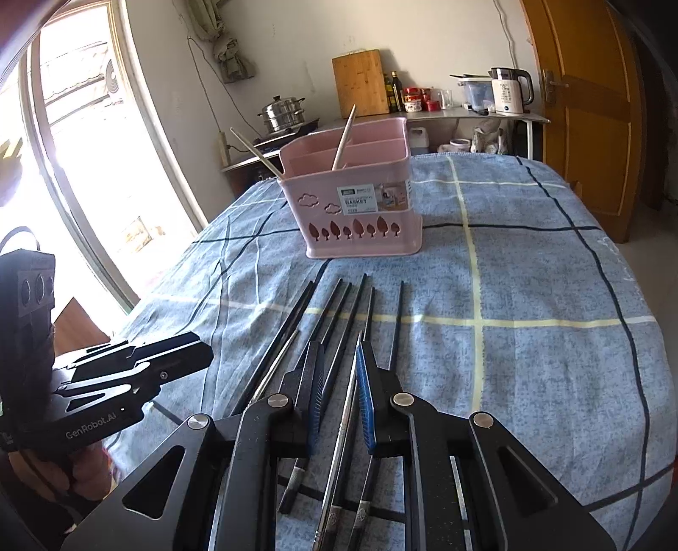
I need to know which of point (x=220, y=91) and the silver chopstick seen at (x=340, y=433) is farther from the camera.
point (x=220, y=91)
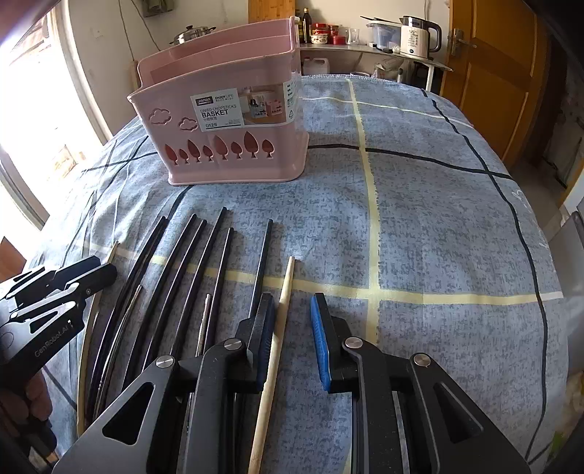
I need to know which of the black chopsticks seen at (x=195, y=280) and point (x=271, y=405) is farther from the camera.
the black chopsticks seen at (x=195, y=280)
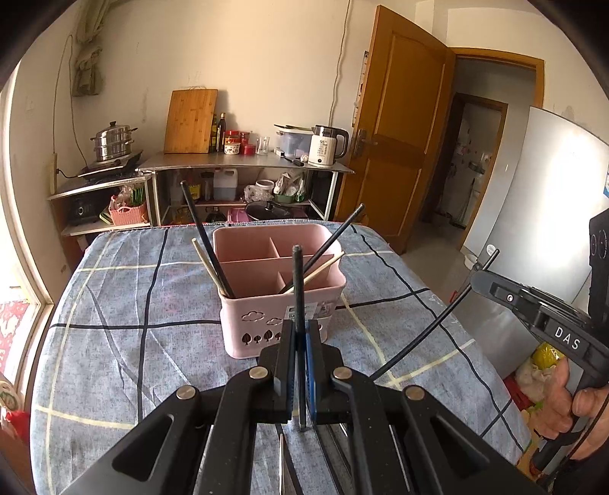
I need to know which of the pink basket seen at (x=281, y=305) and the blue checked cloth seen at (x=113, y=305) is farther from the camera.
the blue checked cloth
